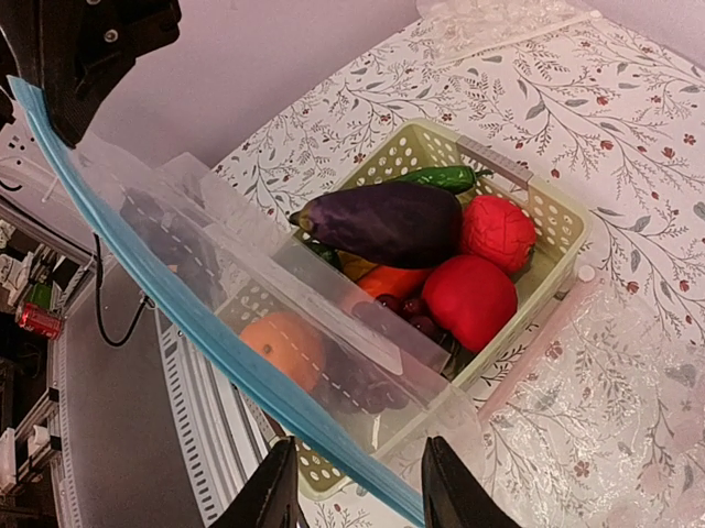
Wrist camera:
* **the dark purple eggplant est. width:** 6.2 cm
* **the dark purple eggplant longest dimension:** 13.2 cm
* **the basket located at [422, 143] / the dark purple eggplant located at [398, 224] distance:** 12.9 cm
